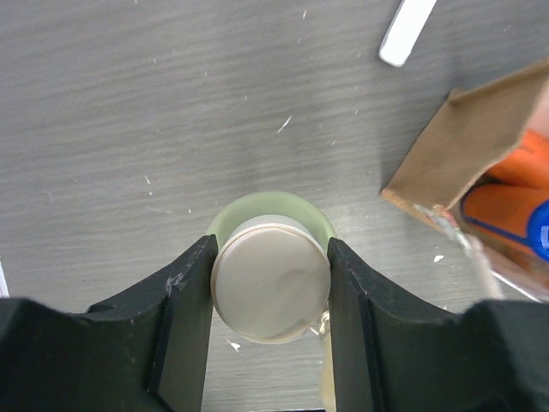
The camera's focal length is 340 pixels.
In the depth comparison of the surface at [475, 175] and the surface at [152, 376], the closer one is the surface at [152, 376].
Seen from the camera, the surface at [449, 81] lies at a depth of 37 centimetres.
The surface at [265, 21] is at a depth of 38 centimetres.
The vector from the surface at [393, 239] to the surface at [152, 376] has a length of 37 centimetres.
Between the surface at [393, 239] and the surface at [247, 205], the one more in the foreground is the surface at [247, 205].
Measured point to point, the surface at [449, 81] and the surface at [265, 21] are 22 centimetres apart.
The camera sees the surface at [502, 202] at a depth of 31 centimetres.
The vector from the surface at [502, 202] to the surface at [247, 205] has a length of 27 centimetres.
